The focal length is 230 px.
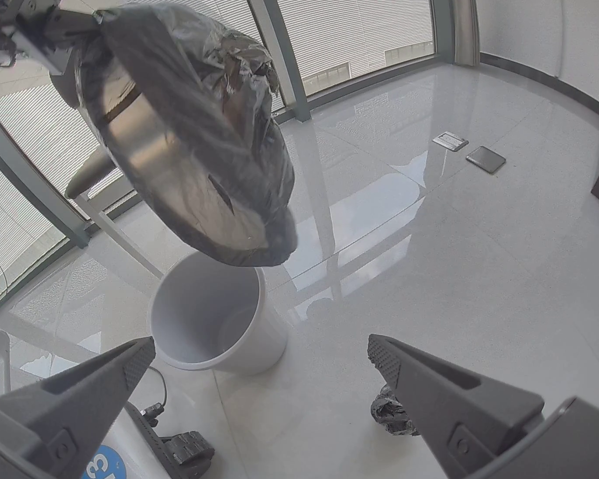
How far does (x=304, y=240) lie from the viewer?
68.6 centimetres

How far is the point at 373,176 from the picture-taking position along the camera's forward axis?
2.588ft

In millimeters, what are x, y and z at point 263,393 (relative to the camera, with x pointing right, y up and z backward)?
(-69, -346, -445)

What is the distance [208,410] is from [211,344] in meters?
0.163

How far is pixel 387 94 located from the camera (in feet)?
3.955

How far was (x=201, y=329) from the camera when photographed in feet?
1.551

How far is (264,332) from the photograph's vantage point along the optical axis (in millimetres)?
349

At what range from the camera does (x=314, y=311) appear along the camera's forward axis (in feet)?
1.793

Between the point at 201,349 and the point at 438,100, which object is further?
the point at 438,100

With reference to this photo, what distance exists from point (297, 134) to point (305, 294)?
2.862 feet

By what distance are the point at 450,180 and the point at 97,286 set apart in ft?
4.808

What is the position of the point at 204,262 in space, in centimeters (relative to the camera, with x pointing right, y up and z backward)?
(-19.5, -4.9, -43.6)

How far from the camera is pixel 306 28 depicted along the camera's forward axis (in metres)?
1.001

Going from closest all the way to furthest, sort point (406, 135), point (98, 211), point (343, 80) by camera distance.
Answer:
point (98, 211) < point (406, 135) < point (343, 80)

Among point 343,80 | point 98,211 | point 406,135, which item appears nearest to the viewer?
point 98,211

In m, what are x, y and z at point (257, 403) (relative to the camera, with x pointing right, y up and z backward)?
(-0.080, -0.366, -0.432)

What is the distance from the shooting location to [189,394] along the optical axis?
0.455 meters

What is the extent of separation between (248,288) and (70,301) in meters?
0.994

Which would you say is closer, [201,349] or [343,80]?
[201,349]

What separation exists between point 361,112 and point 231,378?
51.46 inches

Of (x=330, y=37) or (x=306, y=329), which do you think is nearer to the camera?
(x=306, y=329)

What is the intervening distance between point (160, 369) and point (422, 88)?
6.133ft

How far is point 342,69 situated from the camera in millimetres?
1269
